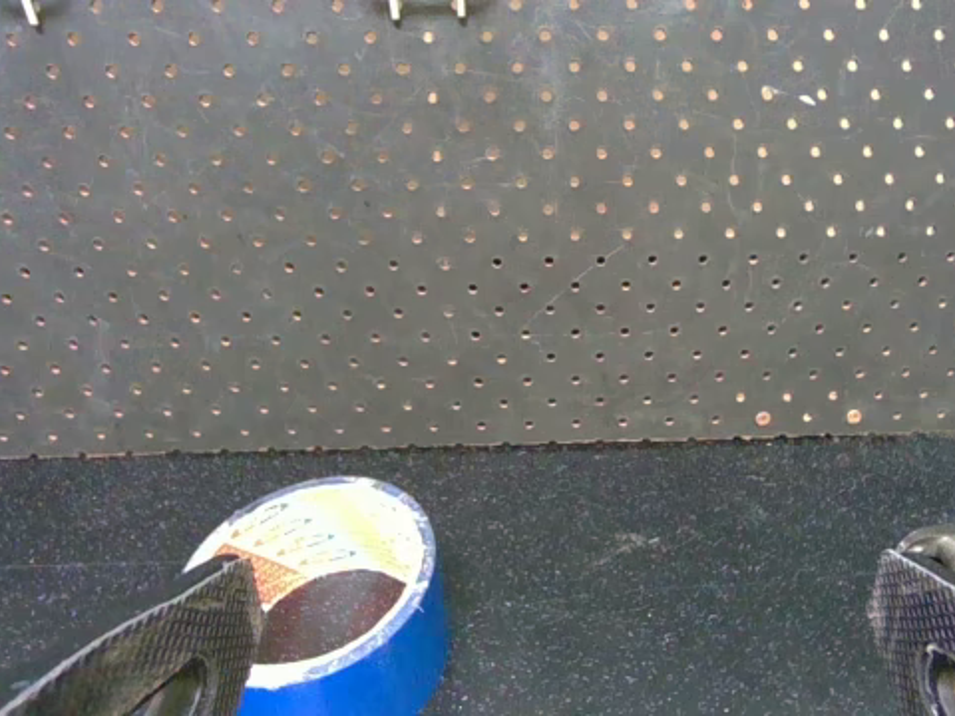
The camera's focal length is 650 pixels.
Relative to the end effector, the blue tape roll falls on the left.
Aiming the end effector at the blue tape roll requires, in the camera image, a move down.
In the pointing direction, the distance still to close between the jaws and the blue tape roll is 6 cm.
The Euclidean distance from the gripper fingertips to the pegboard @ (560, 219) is 24 cm.
